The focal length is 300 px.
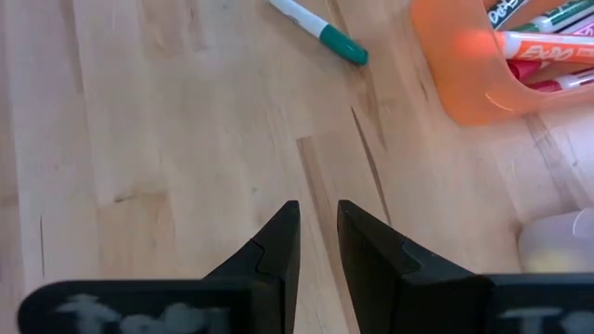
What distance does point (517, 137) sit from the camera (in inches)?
8.34

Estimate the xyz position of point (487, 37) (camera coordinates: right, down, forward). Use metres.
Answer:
(0.101, -0.067, 0.156)

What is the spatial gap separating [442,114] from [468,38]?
5.6 cm

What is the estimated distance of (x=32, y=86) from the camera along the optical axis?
0.202 metres

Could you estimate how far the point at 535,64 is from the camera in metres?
0.203

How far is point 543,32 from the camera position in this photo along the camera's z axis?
21.1 centimetres

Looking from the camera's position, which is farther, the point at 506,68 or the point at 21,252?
the point at 21,252

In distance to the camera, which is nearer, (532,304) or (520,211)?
(532,304)

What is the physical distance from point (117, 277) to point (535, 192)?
0.275 meters

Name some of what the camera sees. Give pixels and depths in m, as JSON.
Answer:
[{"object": "marker", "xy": [319, 26], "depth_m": 0.213}]

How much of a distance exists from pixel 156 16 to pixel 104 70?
0.179ft

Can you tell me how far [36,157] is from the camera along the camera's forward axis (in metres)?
0.192

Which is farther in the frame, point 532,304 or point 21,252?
point 21,252

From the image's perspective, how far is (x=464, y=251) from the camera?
19.2 centimetres

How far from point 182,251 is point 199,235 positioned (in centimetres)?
1.4

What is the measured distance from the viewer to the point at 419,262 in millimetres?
64

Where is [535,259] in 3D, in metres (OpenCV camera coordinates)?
(0.146, 0.057, 0.180)

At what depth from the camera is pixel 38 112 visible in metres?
0.198
